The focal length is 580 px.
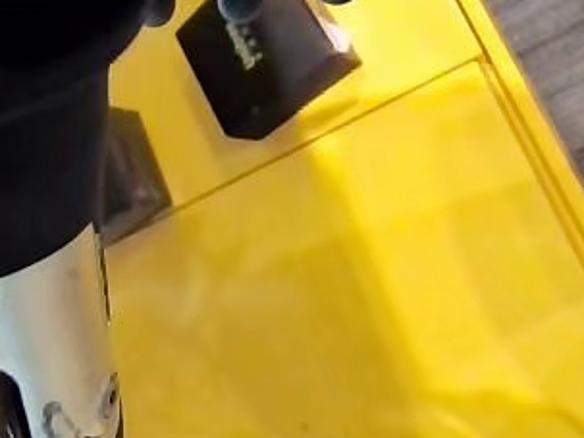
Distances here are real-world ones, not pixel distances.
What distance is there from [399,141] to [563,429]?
18.4 cm

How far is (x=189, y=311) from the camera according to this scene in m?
0.489

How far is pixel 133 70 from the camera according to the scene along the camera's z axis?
0.498 meters

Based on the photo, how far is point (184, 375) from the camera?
0.494m

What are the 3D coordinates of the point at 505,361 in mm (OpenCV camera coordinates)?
(120, 81, 393)

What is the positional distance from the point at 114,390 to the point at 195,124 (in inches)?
16.19

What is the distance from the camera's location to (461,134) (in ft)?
1.297

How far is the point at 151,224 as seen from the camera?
1.633 feet

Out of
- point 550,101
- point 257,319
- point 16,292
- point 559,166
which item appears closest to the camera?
point 16,292

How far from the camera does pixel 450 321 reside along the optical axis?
1.324 feet

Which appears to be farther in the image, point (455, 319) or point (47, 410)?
point (455, 319)

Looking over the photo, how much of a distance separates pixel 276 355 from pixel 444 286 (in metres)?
0.130

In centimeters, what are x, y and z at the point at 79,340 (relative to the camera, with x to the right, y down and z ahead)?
(-2.5, 1.5, 6.8)

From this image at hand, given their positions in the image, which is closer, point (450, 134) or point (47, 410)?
point (47, 410)

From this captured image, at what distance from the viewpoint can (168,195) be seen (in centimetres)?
48.8

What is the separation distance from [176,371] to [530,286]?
0.890ft

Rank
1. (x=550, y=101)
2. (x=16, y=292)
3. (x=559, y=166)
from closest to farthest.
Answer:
(x=16, y=292), (x=559, y=166), (x=550, y=101)

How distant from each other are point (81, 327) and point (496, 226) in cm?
35.5

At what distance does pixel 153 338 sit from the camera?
50.9 cm

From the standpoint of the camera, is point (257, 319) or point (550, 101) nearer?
point (257, 319)

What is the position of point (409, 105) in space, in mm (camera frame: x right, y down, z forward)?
(75, -76, 405)

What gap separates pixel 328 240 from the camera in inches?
17.05

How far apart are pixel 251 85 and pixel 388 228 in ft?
0.431
